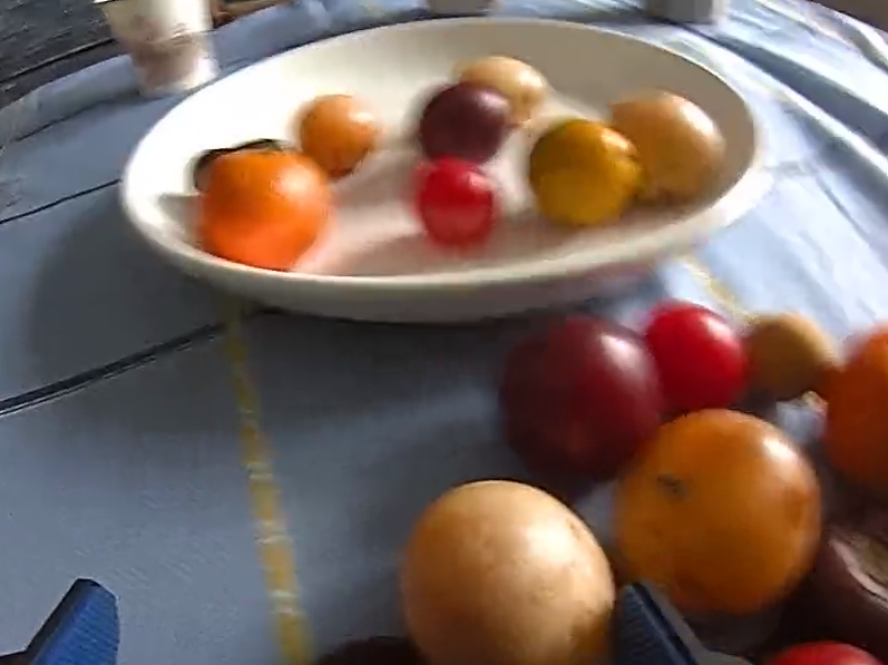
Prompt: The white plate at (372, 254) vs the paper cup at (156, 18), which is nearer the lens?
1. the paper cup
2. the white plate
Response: 2.

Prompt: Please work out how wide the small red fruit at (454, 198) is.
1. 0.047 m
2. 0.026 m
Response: 2.

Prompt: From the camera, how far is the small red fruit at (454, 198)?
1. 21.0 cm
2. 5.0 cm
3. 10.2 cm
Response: 1.

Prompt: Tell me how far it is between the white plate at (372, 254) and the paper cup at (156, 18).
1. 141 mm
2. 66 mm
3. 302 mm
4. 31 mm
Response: 3.

